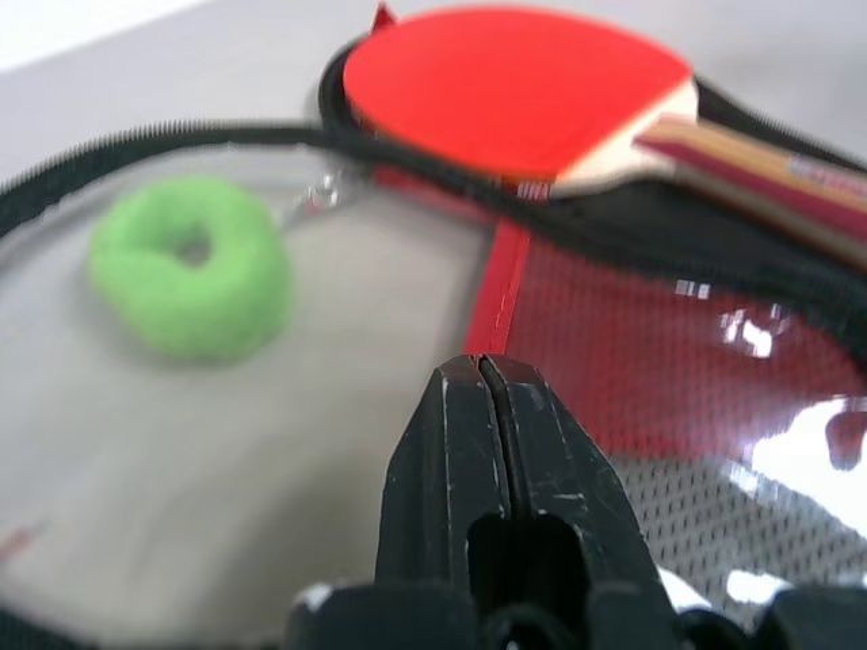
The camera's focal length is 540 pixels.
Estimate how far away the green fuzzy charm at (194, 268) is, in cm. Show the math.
Actual span ≈ 6.0 cm
Edges: (90, 268), (287, 268)
Span in pixels = 287 − 90 = 197 px
Distance = focal length × actual span ÷ span in pixels = 540 × 6.0 ÷ 197 = 16.4 cm
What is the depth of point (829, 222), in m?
0.180
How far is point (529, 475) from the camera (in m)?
0.063
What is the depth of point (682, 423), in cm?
13.2
